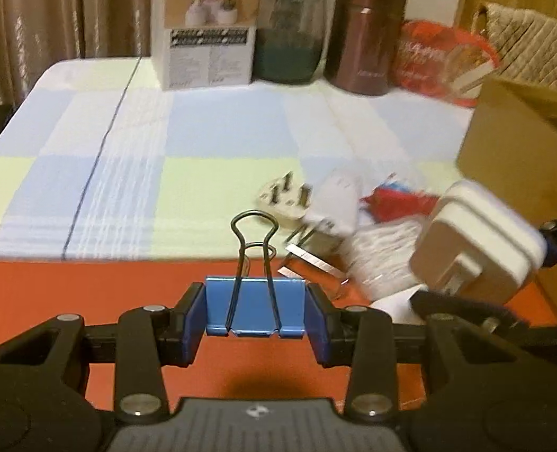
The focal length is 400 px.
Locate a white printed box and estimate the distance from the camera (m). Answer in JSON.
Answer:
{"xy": [206, 19], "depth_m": 0.466}

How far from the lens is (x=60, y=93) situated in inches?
18.92

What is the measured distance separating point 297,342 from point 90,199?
0.742ft

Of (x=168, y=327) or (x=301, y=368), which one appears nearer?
(x=168, y=327)

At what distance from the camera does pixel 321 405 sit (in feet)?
0.21

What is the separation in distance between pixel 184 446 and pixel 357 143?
1.498 feet

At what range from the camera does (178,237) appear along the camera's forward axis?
1.055 ft

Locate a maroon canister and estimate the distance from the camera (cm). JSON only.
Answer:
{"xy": [368, 29], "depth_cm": 52.4}

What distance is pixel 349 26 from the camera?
1.741 ft

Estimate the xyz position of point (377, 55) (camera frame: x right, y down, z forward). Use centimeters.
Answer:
(15.3, -25.7, 55.0)

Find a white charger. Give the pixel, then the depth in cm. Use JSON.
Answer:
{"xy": [339, 203], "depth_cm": 31.0}

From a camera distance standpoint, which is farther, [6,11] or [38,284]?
[6,11]

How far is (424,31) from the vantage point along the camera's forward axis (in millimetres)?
580

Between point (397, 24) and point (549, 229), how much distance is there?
48.0 cm

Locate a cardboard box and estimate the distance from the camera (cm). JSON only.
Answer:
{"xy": [532, 135], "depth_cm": 32.5}

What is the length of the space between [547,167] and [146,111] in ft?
1.51

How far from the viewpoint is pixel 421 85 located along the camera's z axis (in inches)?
24.47

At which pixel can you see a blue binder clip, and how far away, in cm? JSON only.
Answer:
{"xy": [254, 307], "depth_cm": 14.4}

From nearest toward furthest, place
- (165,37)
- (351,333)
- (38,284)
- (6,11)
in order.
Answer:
(351,333) < (38,284) < (165,37) < (6,11)

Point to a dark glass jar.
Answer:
(291, 29)

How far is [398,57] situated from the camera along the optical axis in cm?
60.9

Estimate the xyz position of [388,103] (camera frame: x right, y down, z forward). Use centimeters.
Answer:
(17.4, -18.8, 58.0)

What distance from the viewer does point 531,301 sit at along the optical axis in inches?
12.31
